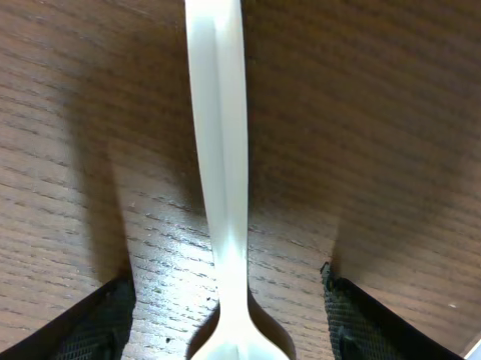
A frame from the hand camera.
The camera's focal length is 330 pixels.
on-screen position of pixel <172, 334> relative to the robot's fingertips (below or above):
below
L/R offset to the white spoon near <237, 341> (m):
right 0.005
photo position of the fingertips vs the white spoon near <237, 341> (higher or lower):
higher
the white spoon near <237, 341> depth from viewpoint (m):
0.101
